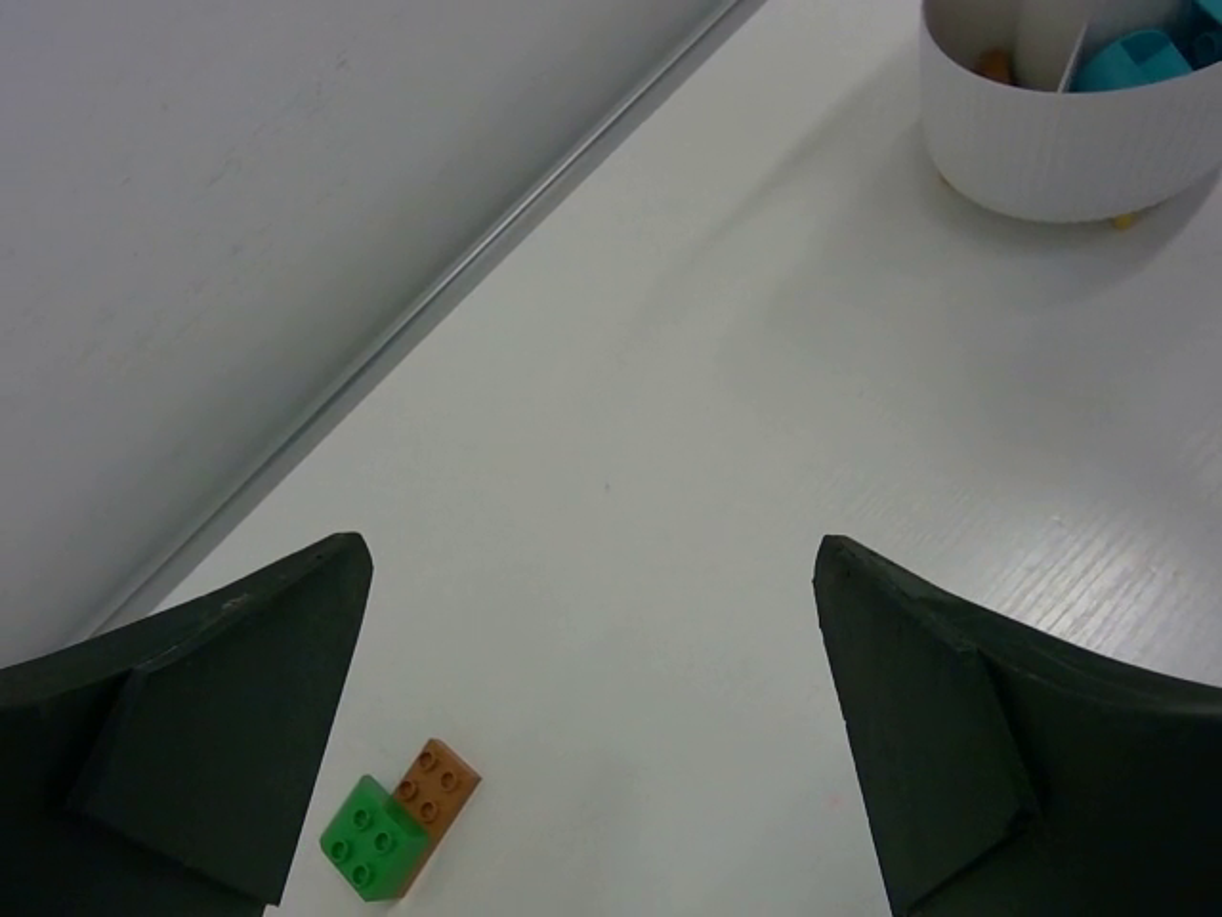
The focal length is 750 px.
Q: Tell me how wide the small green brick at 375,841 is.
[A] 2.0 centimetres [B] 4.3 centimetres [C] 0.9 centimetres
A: B
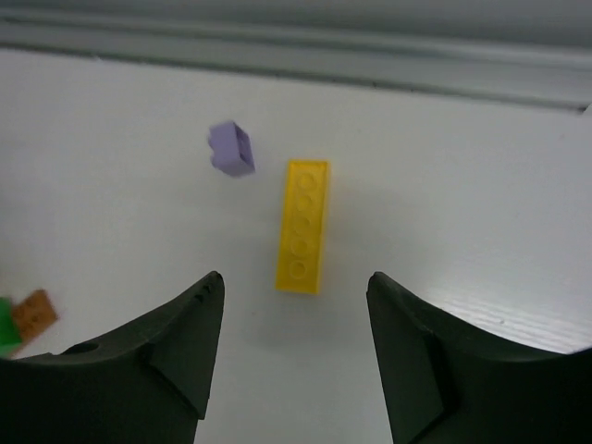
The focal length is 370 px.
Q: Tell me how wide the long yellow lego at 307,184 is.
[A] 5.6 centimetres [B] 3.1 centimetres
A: B
